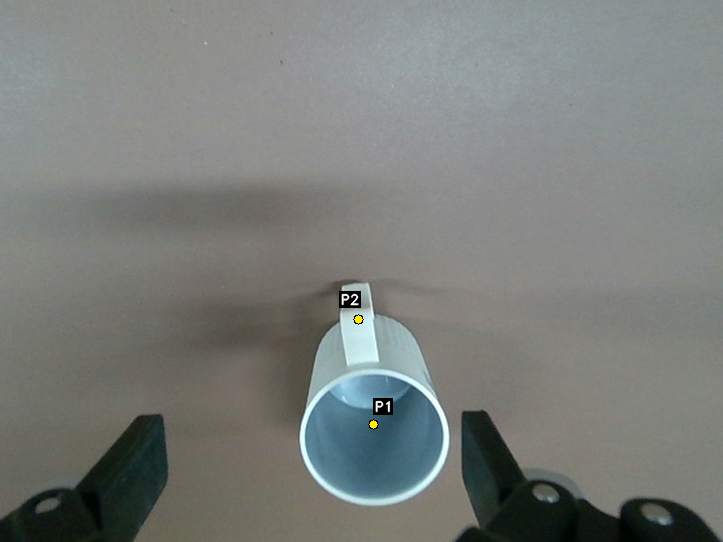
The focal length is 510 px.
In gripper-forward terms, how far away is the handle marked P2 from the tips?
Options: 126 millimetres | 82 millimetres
126 millimetres

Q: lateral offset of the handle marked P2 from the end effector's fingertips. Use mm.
Right by 18 millimetres

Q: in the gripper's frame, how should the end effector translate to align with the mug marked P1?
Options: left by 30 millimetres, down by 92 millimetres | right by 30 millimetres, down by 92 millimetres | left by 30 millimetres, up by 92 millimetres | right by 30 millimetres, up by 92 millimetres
right by 30 millimetres, down by 92 millimetres

